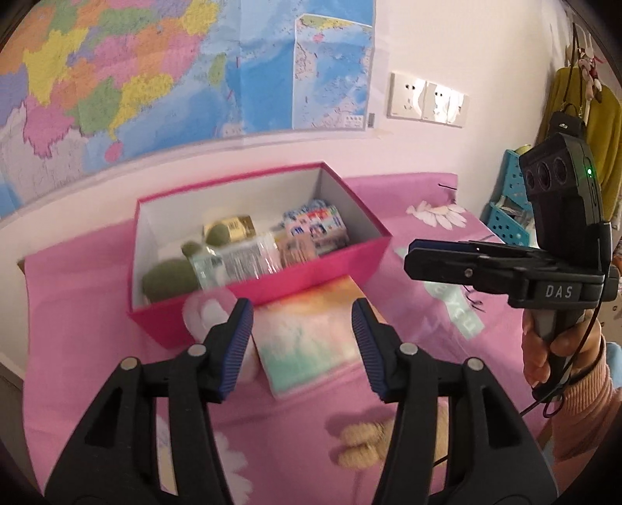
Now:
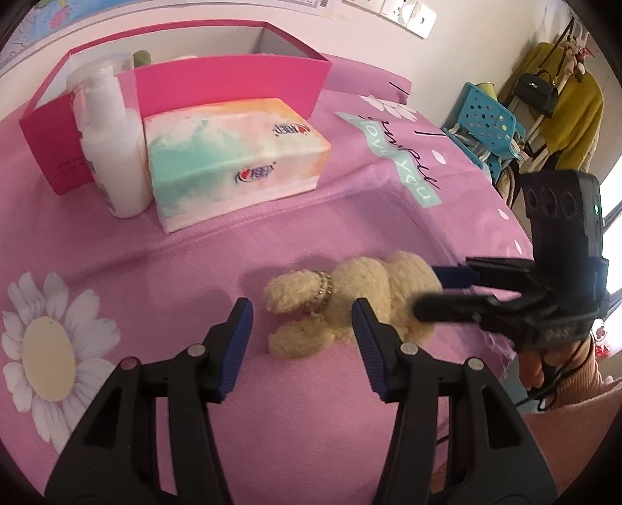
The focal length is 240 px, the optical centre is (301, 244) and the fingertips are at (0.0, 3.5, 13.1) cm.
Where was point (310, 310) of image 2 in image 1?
[367, 444]
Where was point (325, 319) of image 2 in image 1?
[376, 449]
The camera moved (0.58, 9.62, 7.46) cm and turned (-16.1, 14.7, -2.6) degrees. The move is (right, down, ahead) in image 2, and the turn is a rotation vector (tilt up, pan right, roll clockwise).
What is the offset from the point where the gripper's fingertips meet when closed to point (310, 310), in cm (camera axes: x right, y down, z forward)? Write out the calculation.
In image 1: (367, 444)
Lens distortion: too large to triangulate
Depth by eye ≈ 12.7 cm
Right of the camera = (x − centre x) × depth / focal length = (310 − 301) × 12.7 / 240 = 0.5 cm
Down from the camera = (y − centre y) × depth / focal length = (310 − 244) × 12.7 / 240 = 3.5 cm
From the fingertips = (right, down, depth) − fingertips = (0.5, 3.5, 12.7) − (0.0, 3.5, 13.1) = (0.5, 0.0, -0.4) cm
Is that point where the fingertips would close? yes
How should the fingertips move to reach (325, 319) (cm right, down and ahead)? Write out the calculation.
In image 1: (376, 449)
Lens distortion: too large to triangulate
Depth by eye ≈ 12.4 cm
Right of the camera = (x − centre x) × depth / focal length = (325 − 301) × 12.4 / 240 = 1.2 cm
Down from the camera = (y − centre y) × depth / focal length = (319 − 244) × 12.4 / 240 = 3.9 cm
From the fingertips = (right, down, depth) − fingertips = (1.2, 3.9, 12.4) − (0.0, 3.5, 13.1) = (1.2, 0.4, -0.7) cm
Is that point where the fingertips would close? yes
